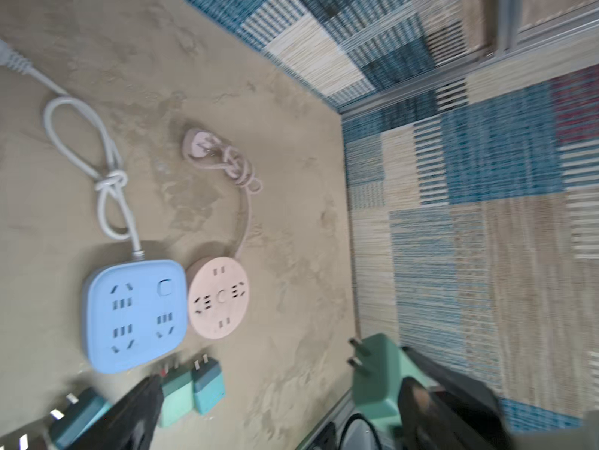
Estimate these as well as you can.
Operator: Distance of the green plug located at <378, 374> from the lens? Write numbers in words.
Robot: fifteen centimetres
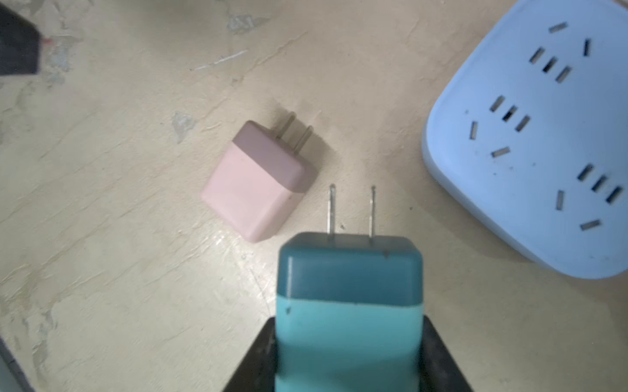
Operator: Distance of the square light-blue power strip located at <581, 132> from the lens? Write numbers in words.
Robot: ten centimetres
